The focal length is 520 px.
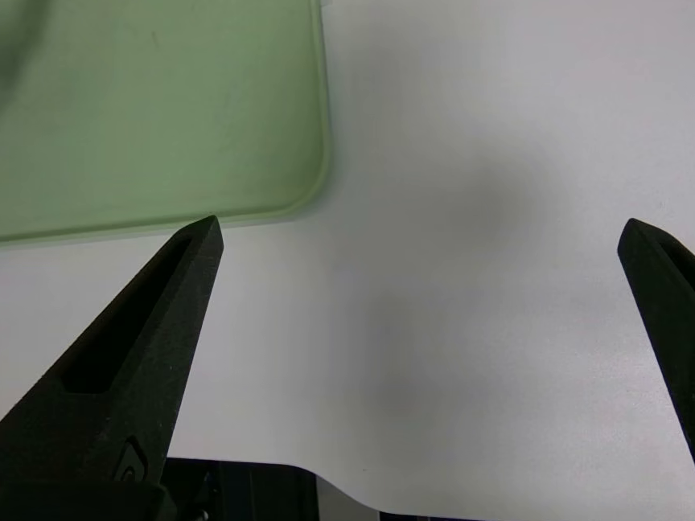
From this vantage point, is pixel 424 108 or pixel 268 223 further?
pixel 268 223

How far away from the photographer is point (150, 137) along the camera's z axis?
319mm

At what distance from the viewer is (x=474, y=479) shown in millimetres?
269

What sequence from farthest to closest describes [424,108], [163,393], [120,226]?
1. [120,226]
2. [424,108]
3. [163,393]

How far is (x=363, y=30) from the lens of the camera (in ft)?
0.89

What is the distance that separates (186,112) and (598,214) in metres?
0.23

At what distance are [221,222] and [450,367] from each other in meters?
0.15

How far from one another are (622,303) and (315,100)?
0.19 meters

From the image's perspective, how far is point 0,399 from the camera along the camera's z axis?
0.38 metres

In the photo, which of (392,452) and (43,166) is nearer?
(392,452)

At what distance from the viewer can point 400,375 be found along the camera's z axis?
0.913 ft

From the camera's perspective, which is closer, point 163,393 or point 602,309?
point 163,393

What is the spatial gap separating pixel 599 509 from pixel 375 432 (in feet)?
0.39

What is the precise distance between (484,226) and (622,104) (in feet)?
0.27

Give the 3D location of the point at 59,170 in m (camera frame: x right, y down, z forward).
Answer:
(-0.186, -0.059, 0.345)

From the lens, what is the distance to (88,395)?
76 mm

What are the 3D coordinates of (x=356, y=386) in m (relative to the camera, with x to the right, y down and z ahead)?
(0.006, 0.069, 0.288)

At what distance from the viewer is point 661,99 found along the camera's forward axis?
22.6 cm

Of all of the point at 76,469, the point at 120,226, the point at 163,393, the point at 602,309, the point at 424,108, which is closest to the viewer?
the point at 76,469

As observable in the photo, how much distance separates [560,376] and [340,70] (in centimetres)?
19.3

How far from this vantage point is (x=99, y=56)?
32.7cm

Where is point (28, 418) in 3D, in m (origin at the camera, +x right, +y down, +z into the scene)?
(-0.043, 0.022, 0.073)

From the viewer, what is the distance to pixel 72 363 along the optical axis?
3.22 inches
